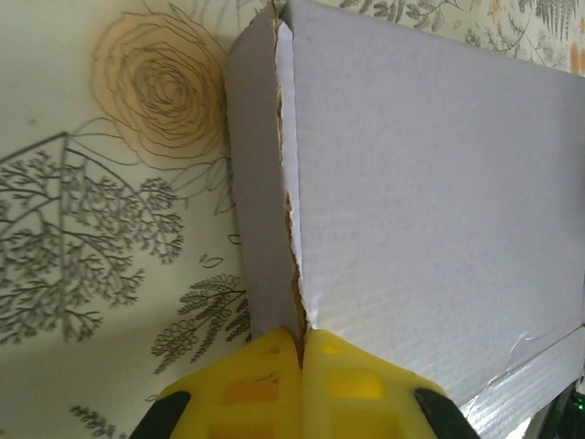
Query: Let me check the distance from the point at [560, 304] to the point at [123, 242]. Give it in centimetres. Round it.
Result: About 21 centimetres.
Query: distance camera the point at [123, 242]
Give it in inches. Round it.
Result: About 4 inches.
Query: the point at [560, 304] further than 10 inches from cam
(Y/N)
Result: N.
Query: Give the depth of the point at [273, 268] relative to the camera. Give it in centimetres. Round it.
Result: About 9 centimetres.
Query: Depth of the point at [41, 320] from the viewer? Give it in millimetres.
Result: About 78 millimetres.
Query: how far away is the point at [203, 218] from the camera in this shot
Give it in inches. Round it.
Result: About 4 inches.
